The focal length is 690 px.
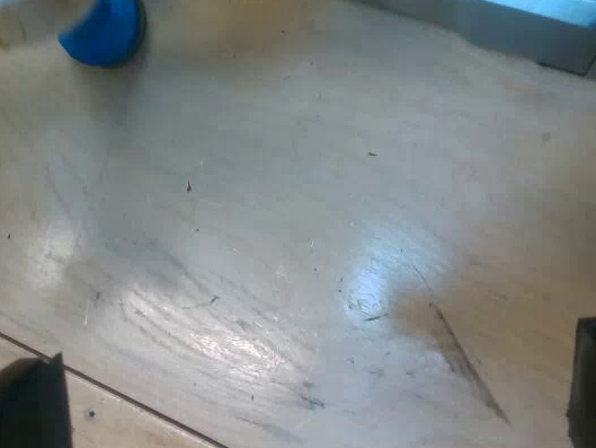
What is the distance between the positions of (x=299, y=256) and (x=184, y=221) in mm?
69

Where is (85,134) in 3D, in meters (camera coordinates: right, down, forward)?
(-0.123, -0.051, 0.400)

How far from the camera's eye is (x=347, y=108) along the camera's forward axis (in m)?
0.362

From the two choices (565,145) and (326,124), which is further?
(326,124)

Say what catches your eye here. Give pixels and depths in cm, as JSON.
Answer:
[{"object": "blue tamper", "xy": [104, 22], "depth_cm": 37.3}]

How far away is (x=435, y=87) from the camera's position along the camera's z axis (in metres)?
0.351

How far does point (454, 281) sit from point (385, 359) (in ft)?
0.174

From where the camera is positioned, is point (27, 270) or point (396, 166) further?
point (27, 270)

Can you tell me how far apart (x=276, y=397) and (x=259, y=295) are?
55 mm

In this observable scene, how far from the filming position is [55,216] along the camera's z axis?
0.402 metres

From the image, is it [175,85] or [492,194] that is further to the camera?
[175,85]

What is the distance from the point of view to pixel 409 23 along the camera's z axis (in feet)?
1.166

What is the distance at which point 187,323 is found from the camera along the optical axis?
37.9 cm

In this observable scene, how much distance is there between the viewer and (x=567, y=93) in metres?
0.335

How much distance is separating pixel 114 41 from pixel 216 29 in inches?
2.21

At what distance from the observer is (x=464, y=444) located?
1.116 ft

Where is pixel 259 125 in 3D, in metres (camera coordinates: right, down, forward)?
(-0.021, -0.053, 0.374)

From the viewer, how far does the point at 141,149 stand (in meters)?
0.391
